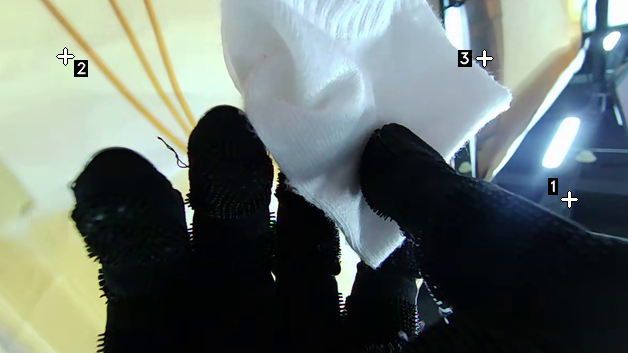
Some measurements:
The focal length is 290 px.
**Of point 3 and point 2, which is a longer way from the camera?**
point 3

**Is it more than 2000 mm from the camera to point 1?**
yes

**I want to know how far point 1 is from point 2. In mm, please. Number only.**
4099

